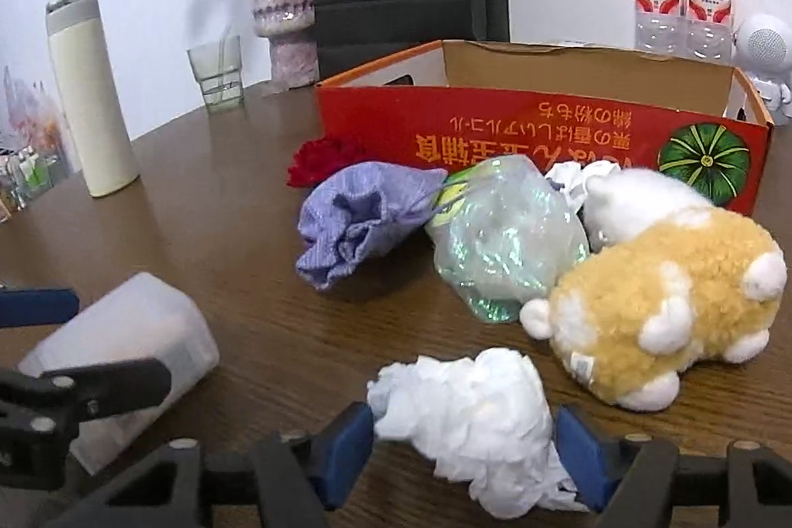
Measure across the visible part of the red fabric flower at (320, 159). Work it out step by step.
Actual span ≈ 5.5 cm
Endpoints: (287, 175), (356, 142)
Apparent span = √((356 − 287)² + (175 − 142)²) = 76 px
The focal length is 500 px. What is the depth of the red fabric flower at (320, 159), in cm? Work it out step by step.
Distance from the camera = focal length × actual span ÷ apparent span = 500 × 5.5 ÷ 76 = 36.2 cm
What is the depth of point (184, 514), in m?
0.062
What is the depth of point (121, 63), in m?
1.001
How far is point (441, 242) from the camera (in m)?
0.230
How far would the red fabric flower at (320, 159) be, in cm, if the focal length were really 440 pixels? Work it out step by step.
Distance from the camera = focal length × actual span ÷ apparent span = 440 × 5.5 ÷ 76 = 31.8 cm
